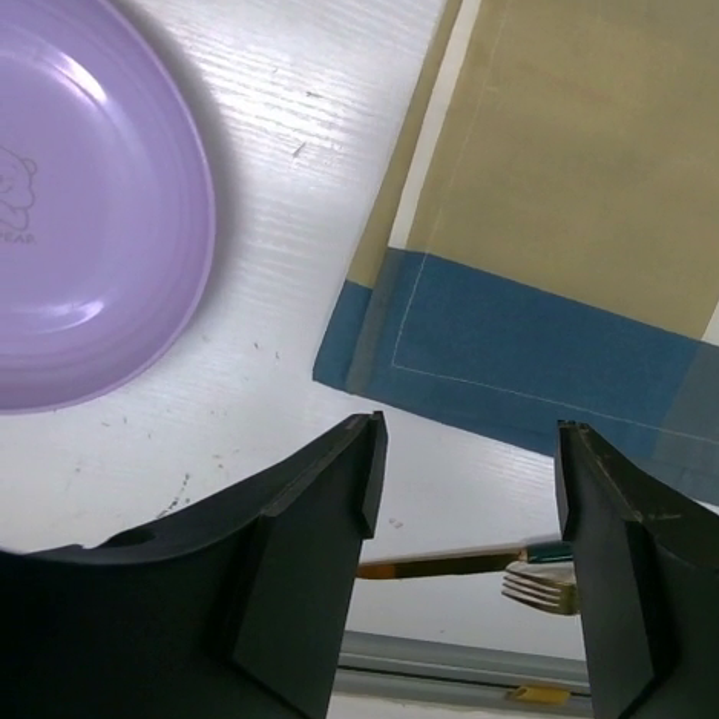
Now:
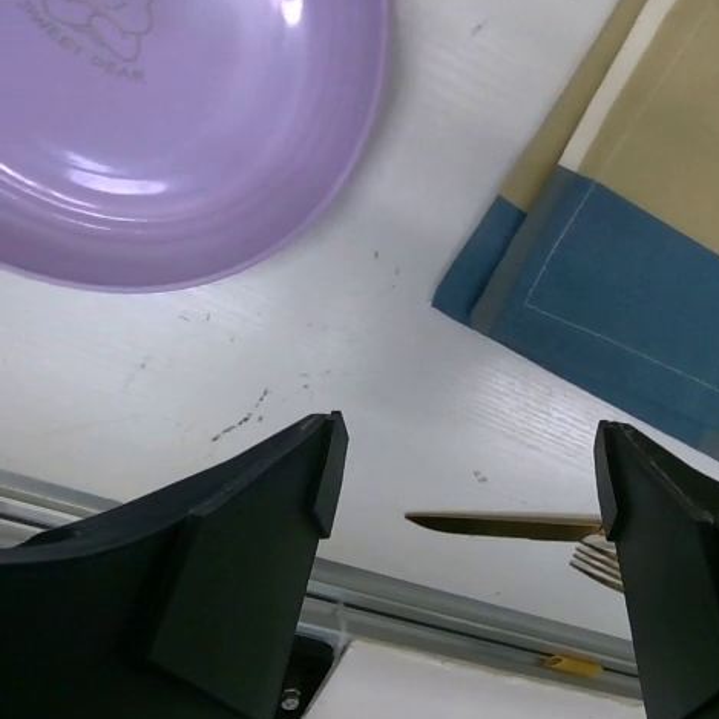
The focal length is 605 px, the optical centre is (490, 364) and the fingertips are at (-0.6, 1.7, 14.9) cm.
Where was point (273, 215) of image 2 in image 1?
[157, 327]
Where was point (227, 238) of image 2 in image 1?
[123, 352]
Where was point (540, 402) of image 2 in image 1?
[430, 448]
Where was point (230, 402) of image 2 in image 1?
[158, 490]
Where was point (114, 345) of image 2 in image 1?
[49, 456]
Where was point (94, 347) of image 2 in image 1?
[33, 460]
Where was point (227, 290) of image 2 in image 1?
[136, 395]
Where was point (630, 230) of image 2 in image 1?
[470, 287]
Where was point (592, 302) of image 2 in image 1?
[451, 354]
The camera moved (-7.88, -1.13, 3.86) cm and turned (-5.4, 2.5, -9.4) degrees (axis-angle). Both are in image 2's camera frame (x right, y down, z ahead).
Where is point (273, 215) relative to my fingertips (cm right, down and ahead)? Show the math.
Same point in image 1: (157, 327)
Lens distortion: small
Corrected for the turn = (157, 327) rotated by (5.4, -2.5, 9.4) degrees = (132, 209)
Parallax in x = 132 − 273 = -141 px
Pixels from centre = 132 − 490 = -358 px
Depth = (focal length × move right − pixels from centre × move ahead) / parallax = (605 × (-7.88) − (-358) × 3.86) / (-141) = (-4767.4 − (-1381.88)) / (-141) = -3385.52 / (-141) = 24.0 cm
Right of the camera = (x − centre x) × depth / focal length = (273 − 490) × 24.0 / 605 = -8.6 cm
Down from the camera = (y − centre y) × depth / focal length = (215 − 364) × 24.0 / 605 = -5.9 cm
From the fingertips = (right, down, depth) − fingertips = (-8.6, -5.9, 24.0) − (-0.6, 1.7, 14.9) = (-8.0, -7.6, 9.1) cm
Between the fingers? no
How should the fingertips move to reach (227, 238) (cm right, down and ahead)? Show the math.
Same point in image 1: (123, 352)
Lens distortion: small
Corrected for the turn = (123, 352) rotated by (5.4, -2.5, 9.4) degrees = (94, 229)
Parallax in x = 94 − 227 = -133 px
Pixels from centre = 94 − 490 = -396 px
Depth = (focal length × move right − pixels from centre × move ahead) / parallax = (605 × (-7.88) − (-396) × 3.86) / (-133) = (-4767.4 − (-1528.56)) / (-133) = -3238.84 / (-133) = 24.4 cm
Right of the camera = (x − centre x) × depth / focal length = (227 − 490) × 24.4 / 605 = -10.6 cm
Down from the camera = (y − centre y) × depth / focal length = (238 − 364) × 24.4 / 605 = -5.1 cm
From the fingertips = (right, down, depth) − fingertips = (-10.6, -5.1, 24.4) − (-0.6, 1.7, 14.9) = (-10.0, -6.8, 9.5) cm
Between the fingers? no
